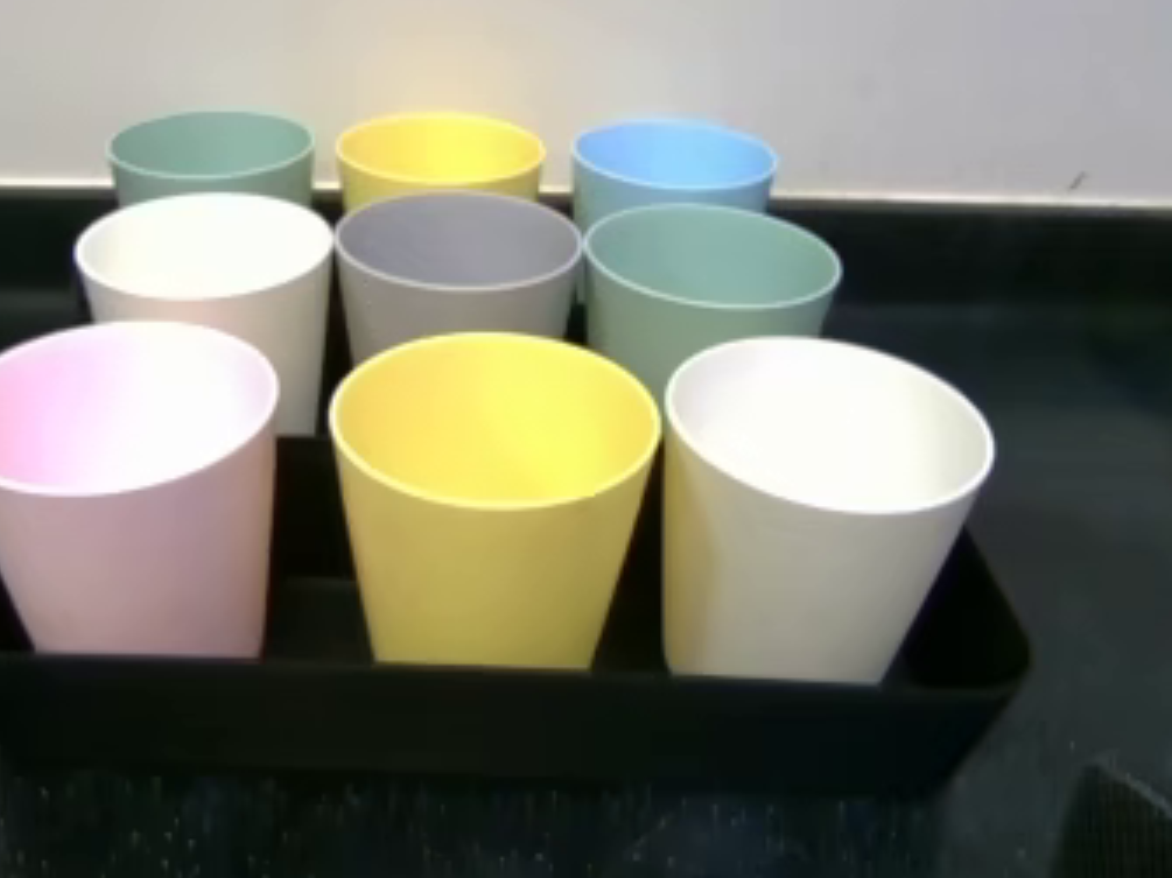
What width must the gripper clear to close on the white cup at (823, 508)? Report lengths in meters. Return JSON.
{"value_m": 0.065}
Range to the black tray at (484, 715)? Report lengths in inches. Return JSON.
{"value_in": 10.4}
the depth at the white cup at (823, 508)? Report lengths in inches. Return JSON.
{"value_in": 9.2}
